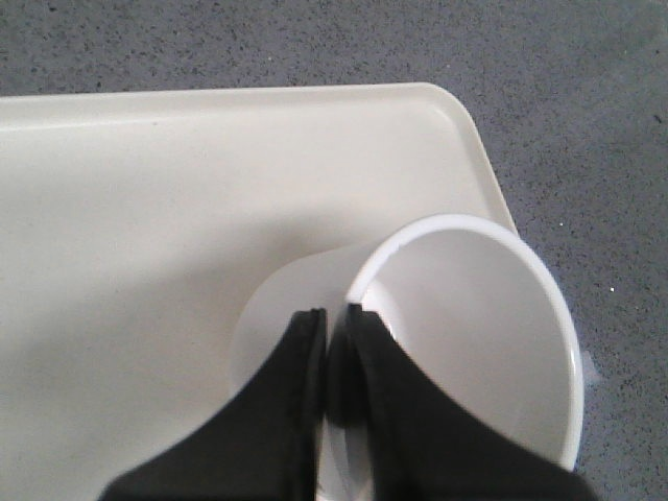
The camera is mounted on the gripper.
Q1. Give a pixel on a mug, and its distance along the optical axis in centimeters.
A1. (470, 324), 19.1cm

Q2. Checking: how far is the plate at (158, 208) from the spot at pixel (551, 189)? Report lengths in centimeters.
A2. approx. 27.7cm

